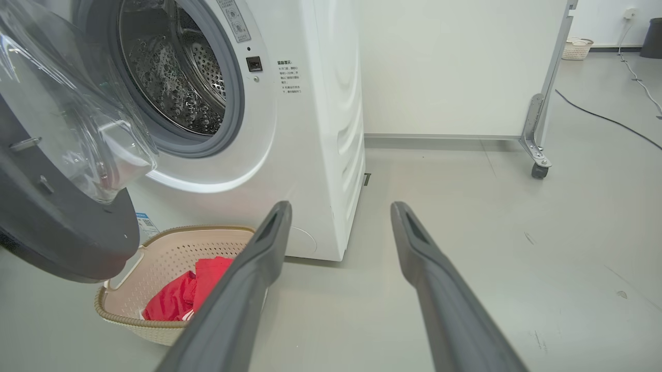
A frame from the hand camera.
Point to the machine, then give the depth in m. It may not be in the frame, in which case answer 'None'.
Answer:
(x=320, y=154), 0.419 m
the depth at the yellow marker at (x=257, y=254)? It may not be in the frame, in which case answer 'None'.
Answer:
None
